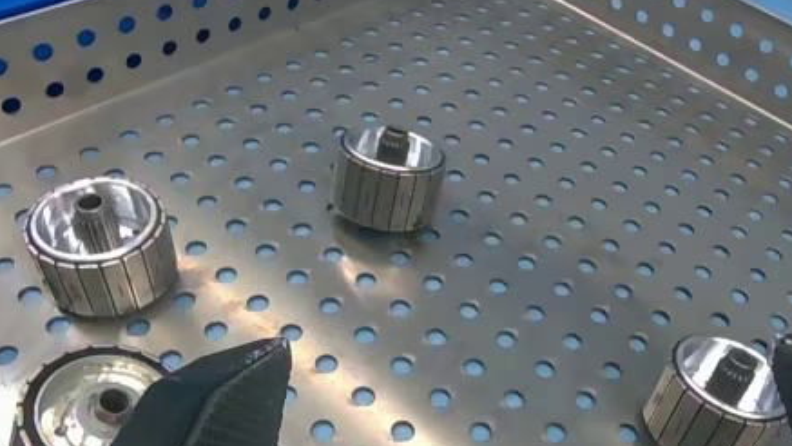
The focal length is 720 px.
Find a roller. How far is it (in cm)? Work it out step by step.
Pixel: (713, 401)
Edge pixels: (660, 378), (772, 434)
Span in pixels = sqrt((772 - 660)^2 + (434 - 378)^2) = 125 px
Real span: about 3.3 cm
Depth = focal length * real span / span in pixels = 720 * 3.3 / 125 = 19.0 cm
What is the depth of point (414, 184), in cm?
24.4
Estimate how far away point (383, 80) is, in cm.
32.3
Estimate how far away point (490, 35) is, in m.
0.365
